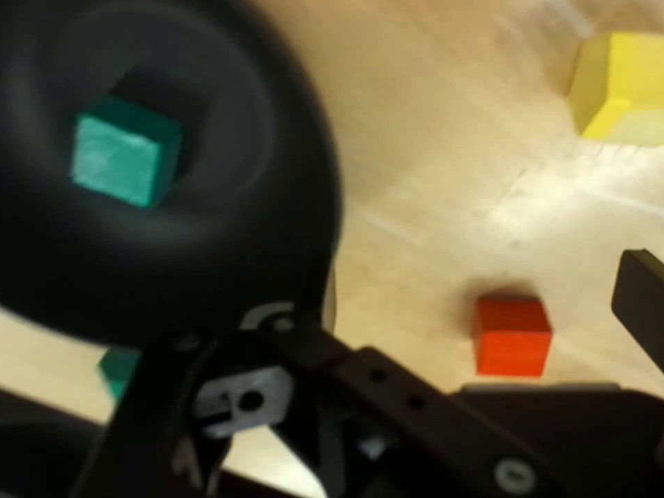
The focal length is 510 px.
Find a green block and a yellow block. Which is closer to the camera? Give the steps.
Green block: at (126, 153), depth ≈ 20.3 cm
Yellow block: at (646, 85), depth ≈ 17.8 cm
Comparison: 17.8 < 20.3
Closer: yellow block
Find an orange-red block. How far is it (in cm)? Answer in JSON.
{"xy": [514, 330], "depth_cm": 26.7}
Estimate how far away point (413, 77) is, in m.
0.215
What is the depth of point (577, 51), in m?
0.205
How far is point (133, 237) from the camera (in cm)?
24.5
